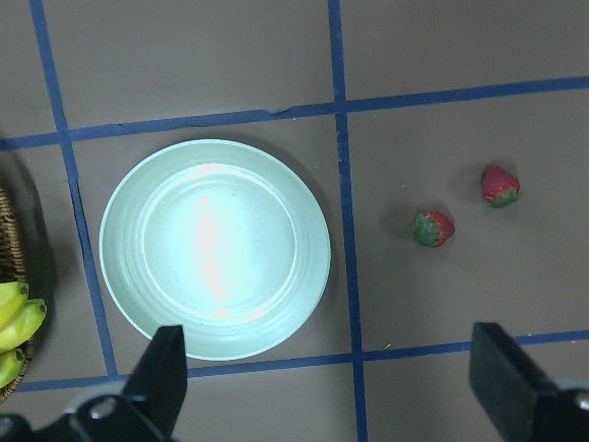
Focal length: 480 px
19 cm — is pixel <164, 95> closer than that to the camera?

Nope.

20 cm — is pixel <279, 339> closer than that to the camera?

Nope.

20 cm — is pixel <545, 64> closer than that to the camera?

Nope.

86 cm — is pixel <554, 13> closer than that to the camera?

Yep.

